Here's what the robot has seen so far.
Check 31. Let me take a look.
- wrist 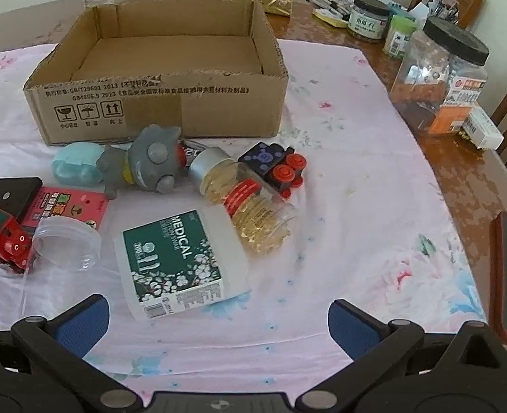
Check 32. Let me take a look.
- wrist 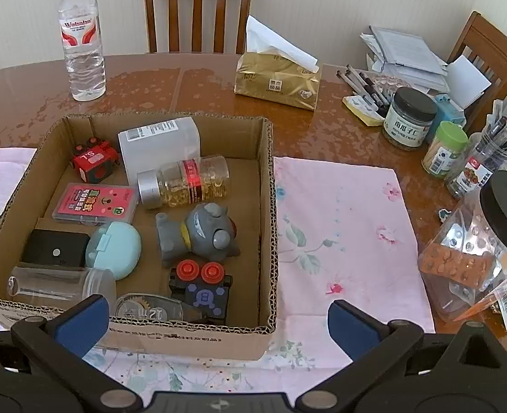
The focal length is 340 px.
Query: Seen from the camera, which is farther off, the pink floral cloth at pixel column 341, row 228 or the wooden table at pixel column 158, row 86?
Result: wooden table
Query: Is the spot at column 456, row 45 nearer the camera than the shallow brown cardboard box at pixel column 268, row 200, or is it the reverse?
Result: shallow brown cardboard box at pixel column 268, row 200
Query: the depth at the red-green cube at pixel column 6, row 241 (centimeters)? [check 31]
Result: 20.1
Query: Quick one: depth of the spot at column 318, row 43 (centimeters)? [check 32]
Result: 123.8
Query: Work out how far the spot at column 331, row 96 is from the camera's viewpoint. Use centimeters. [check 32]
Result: 56.5
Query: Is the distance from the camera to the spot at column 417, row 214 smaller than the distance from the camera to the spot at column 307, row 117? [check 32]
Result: Yes.
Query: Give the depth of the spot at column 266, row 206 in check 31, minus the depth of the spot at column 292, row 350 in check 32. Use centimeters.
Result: -3.8
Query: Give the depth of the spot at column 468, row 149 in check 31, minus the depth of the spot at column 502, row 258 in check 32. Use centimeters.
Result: 16.7
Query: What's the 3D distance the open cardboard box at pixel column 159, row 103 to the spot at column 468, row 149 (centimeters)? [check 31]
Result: 41.3
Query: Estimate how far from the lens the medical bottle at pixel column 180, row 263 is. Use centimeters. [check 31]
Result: 20.9
